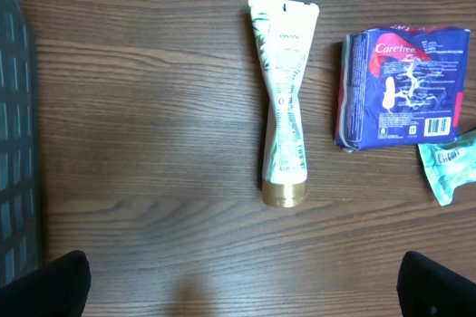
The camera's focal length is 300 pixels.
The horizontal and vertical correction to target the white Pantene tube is 4.3 centimeters right and 7.4 centimeters up.
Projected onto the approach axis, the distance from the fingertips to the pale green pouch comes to 25.2 centimeters.
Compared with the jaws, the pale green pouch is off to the right.
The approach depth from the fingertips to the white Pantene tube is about 24.8 centimeters.
